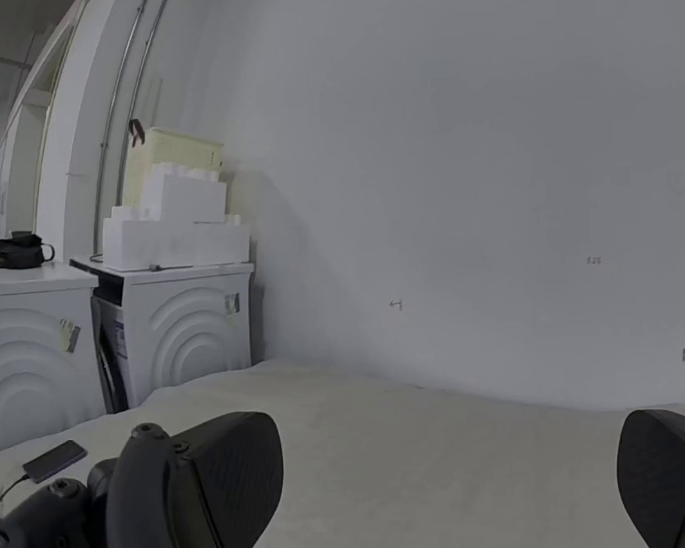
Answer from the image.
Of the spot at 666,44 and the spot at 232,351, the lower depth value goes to the spot at 666,44.
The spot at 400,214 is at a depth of 4 feet.
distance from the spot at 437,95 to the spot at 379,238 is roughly 2 feet
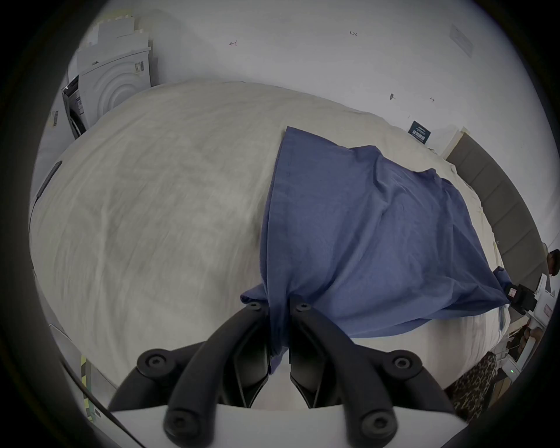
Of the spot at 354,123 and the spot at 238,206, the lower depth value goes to the spot at 238,206.
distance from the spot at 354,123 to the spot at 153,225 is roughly 2 feet
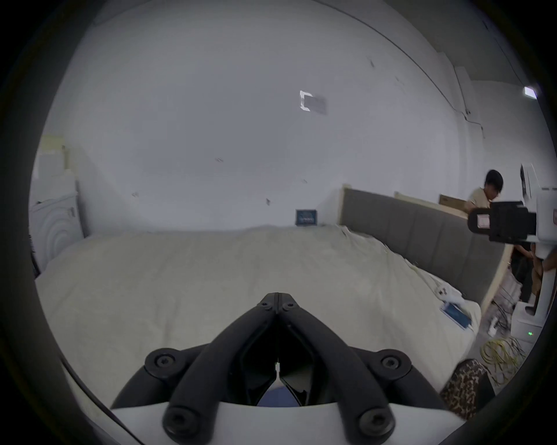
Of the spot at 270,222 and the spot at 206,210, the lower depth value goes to the spot at 206,210.
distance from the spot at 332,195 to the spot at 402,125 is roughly 4 feet
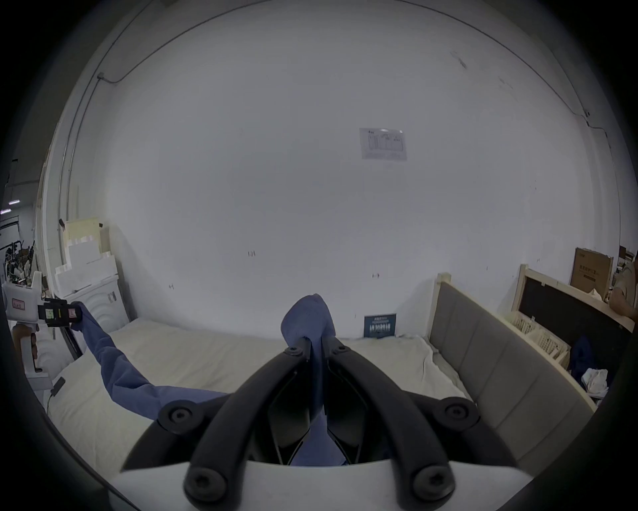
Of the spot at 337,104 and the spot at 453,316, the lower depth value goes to the spot at 453,316.
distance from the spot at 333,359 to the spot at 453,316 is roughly 3 feet
